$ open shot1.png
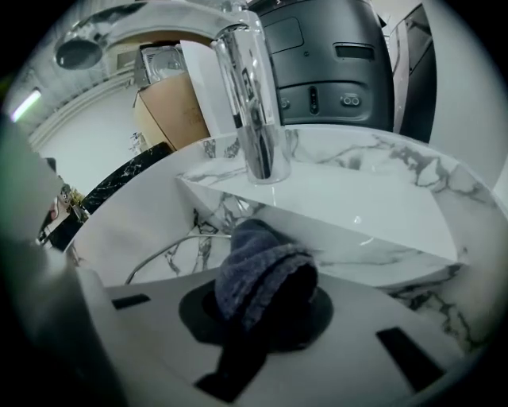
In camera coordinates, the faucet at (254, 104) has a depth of 7.5 centimetres.
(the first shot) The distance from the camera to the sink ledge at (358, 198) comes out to 7.6 centimetres.
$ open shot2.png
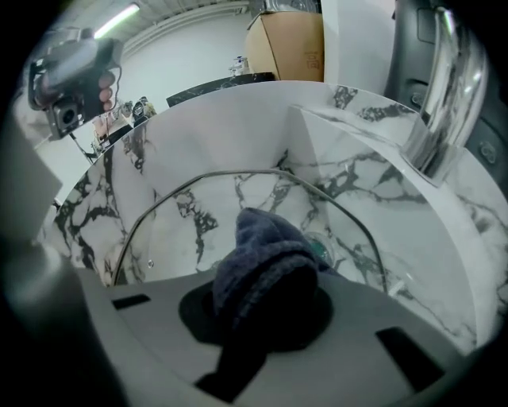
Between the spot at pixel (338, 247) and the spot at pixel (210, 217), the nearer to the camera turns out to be the spot at pixel (338, 247).
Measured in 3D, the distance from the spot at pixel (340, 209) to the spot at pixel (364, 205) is 3.8 centimetres.
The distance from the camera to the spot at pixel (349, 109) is 13.0 centimetres.
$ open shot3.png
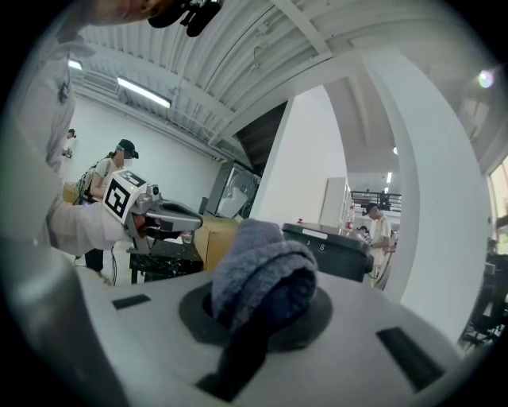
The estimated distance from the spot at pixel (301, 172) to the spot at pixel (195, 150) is 282.7 centimetres.
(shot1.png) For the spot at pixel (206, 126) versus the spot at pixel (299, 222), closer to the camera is the spot at pixel (299, 222).
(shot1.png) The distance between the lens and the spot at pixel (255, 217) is 11.7 centimetres.
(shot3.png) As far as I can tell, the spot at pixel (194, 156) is 277.3 centimetres from the camera.
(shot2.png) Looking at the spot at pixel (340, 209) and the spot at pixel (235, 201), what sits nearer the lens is the spot at pixel (340, 209).
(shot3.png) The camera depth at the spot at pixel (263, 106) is 129.3 centimetres.
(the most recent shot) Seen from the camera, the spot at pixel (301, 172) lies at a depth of 115.4 centimetres.
